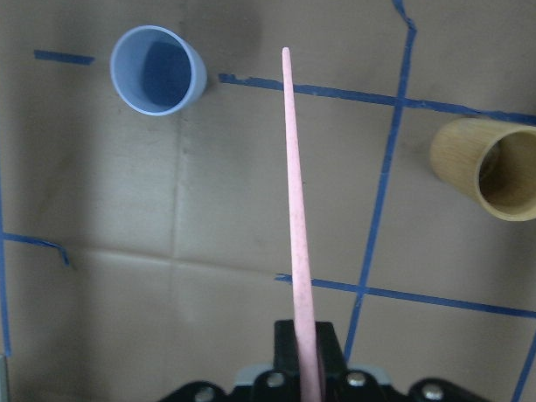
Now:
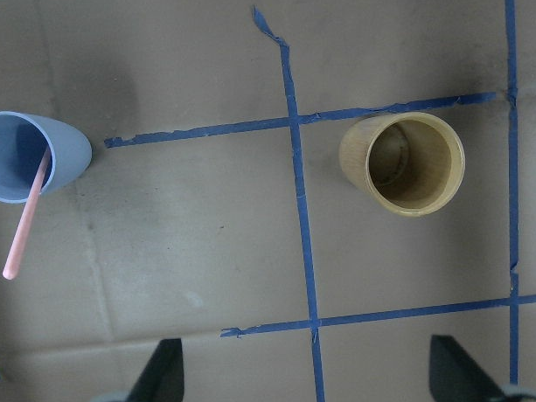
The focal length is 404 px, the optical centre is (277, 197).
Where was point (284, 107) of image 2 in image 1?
[395, 87]
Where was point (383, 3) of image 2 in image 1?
[518, 13]
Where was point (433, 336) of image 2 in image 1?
[462, 328]
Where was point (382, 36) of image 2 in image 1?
[508, 43]
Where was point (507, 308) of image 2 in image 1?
out of view
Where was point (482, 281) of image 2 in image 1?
[522, 292]
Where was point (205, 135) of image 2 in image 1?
[314, 94]
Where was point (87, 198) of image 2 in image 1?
[188, 124]
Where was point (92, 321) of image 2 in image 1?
[162, 236]
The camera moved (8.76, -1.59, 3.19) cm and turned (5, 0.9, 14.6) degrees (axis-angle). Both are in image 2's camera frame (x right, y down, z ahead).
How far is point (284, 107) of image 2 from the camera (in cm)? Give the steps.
Same point in image 1: (395, 87)
Lens distortion: small
Without the rotation = (395, 87) rotated by (-5, -0.9, -14.6) degrees = (359, 100)
Shift in x = 359 - 284 = 75 px
Pixels from centre = 359 - 277 = 82 px
Depth = (focal length × move right - pixels from centre × move ahead) / shift = (404 × 8.76 - 82 × 3.19) / 75 = (3539.04 - 261.58) / 75 = 3277.46 / 75 = 43.7 cm
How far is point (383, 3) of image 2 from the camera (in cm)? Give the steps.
Same point in image 1: (518, 13)
Lens distortion: small
Without the rotation = (518, 13) rotated by (-5, -0.9, -14.6) degrees = (453, 4)
Shift in x = 453 - 383 = 70 px
Pixels from centre = 453 - 277 = 176 px
Depth = (focal length × move right - pixels from centre × move ahead) / shift = (404 × 8.76 - 176 × 3.19) / 70 = (3539.04 - 561.44) / 70 = 2977.6 / 70 = 42.5 cm
